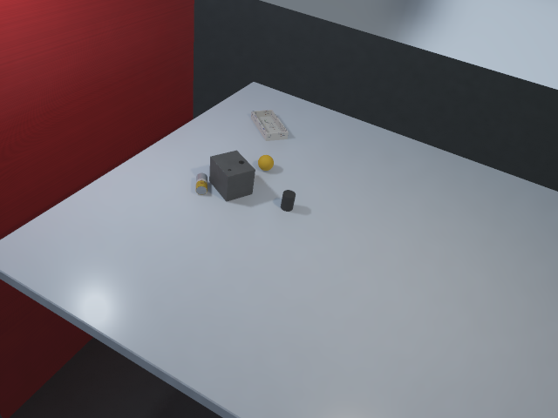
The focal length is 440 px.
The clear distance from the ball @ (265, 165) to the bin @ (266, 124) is 0.115 m.
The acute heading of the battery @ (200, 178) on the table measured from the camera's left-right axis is 83°.
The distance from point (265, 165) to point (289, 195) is 0.140 m.
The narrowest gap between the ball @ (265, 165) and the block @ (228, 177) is 0.061 m.
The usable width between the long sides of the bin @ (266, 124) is 0.056 m.
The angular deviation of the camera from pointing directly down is 50°.
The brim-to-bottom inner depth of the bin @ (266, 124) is 0.019 m.
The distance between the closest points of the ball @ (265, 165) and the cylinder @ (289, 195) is 0.117 m.
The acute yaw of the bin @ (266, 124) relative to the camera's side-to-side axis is 68°.
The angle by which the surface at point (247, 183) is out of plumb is 0°.
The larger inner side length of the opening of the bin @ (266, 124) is 0.120 m.
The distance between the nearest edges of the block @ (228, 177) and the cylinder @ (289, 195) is 0.073 m.
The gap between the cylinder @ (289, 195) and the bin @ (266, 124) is 0.266 m.
